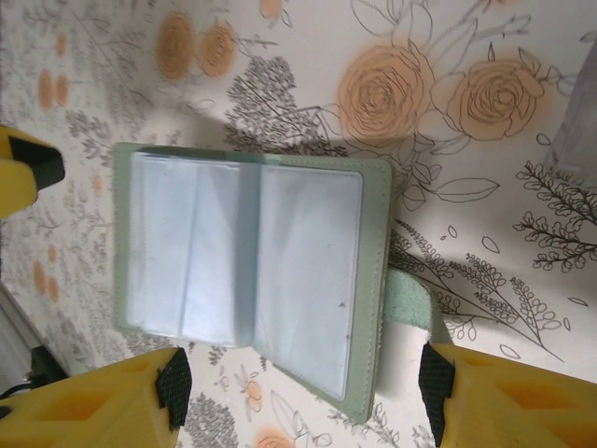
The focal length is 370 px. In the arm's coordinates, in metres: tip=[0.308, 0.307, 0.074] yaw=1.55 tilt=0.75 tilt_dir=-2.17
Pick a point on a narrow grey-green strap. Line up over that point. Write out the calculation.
Narrow grey-green strap: pixel (409, 305)
Spot straight below the gripper: (402, 306)
Offset right in the image ≈ 0.003 m
Offset up in the image ≈ 0.000 m
Image right, in the arm's axes = (cos(yaw), sin(yaw)) = (cos(1.55), sin(1.55)) = (0.021, 1.000)
Image up, in the arm's axes = (-sin(yaw), cos(yaw)) = (-1.000, 0.021)
Move = offset right × image right + offset up × image up = 0.003 × (0.021, 1.000) + 0.000 × (-1.000, 0.021) = (0.000, 0.003) m
New position = tip + move = (0.308, 0.307) + (0.000, 0.003) = (0.308, 0.310) m
Distance to move = √(0.000² + 0.003²) = 0.003 m
Already lined up (within 0.02 m)? 0.003 < 0.02, so yes
